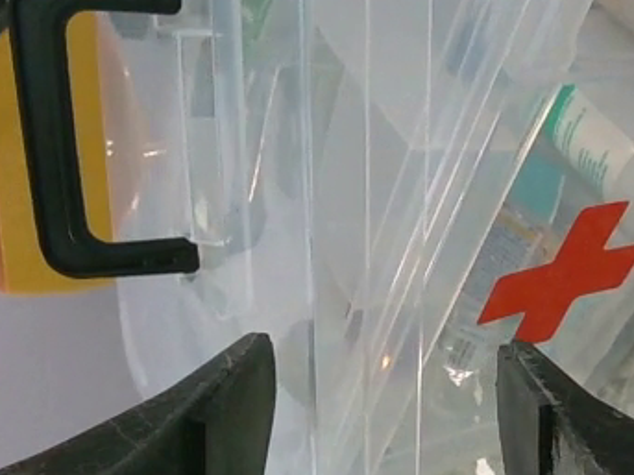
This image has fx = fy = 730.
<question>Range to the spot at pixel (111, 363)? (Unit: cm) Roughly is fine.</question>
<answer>Approximately 80 cm.</answer>
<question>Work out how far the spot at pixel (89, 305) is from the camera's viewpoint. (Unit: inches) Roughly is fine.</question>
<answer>The spot at pixel (89, 305) sits about 31 in away.</answer>
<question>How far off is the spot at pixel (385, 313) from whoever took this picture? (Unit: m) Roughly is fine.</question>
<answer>The spot at pixel (385, 313) sits about 0.15 m away.</answer>
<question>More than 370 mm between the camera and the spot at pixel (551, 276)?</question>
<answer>nope</answer>
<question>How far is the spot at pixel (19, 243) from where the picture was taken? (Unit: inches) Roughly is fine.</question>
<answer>About 23 in.</answer>
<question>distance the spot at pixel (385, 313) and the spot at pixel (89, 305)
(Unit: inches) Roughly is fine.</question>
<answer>Best guess: 27 in.</answer>
